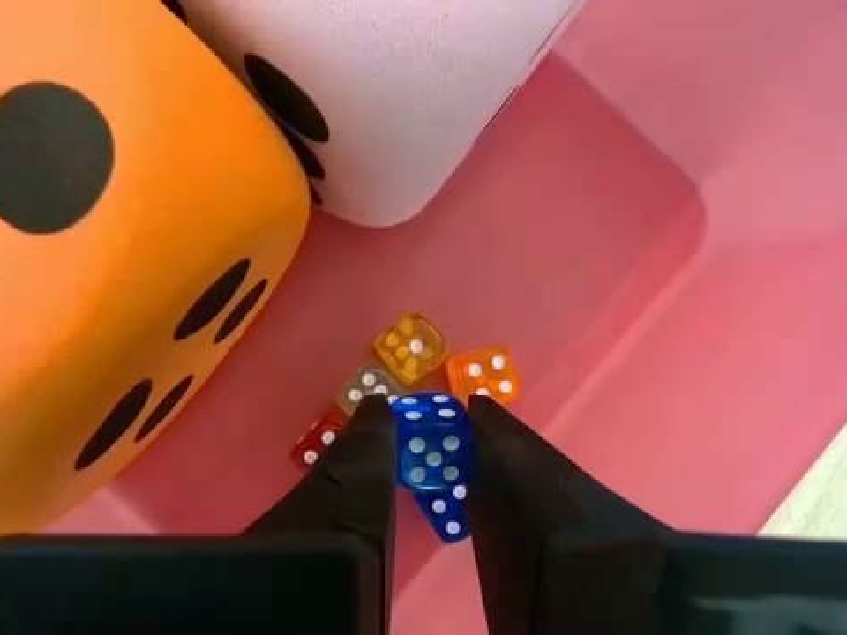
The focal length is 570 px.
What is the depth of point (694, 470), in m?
0.148
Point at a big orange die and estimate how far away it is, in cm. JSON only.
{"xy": [52, 196], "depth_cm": 6.8}
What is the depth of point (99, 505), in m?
0.145
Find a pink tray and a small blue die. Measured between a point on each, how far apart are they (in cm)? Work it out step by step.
Pink tray: pixel (664, 239), depth ≈ 15.8 cm
Small blue die: pixel (433, 424), depth ≈ 10.2 cm
Offset across the image ≈ 8.2 cm
Depth offset = 15.8 − 10.2 = 5.6 cm
Total distance = √(offset across the image² + depth offset²) = √(8.2² + 5.6²) = 9.9 cm
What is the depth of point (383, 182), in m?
0.107
